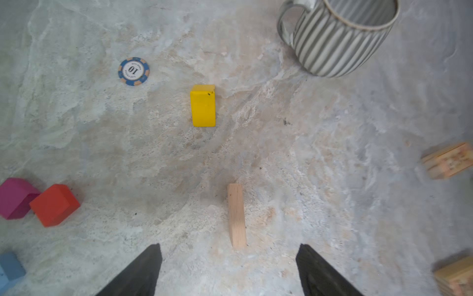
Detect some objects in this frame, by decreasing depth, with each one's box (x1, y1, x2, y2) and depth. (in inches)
poker chip: [118, 57, 150, 86]; 8.9 in
yellow block: [190, 85, 216, 127]; 7.8 in
striped ceramic mug: [277, 0, 399, 77]; 7.2 in
red cube: [30, 184, 80, 227]; 6.9 in
wooden block: [227, 184, 247, 249]; 6.6 in

